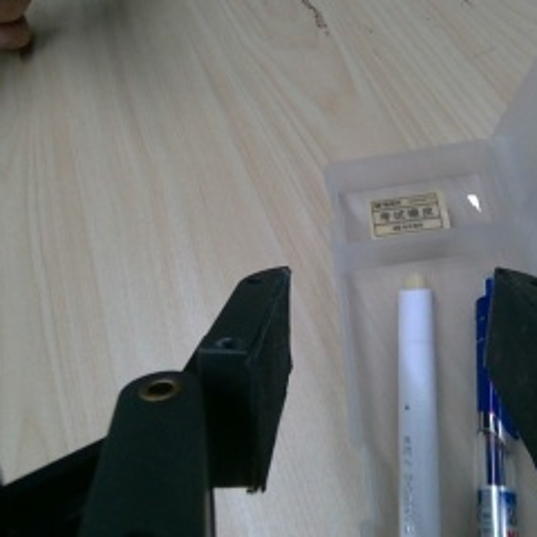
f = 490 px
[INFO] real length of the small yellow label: 3.0 cm
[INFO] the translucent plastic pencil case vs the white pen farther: the translucent plastic pencil case
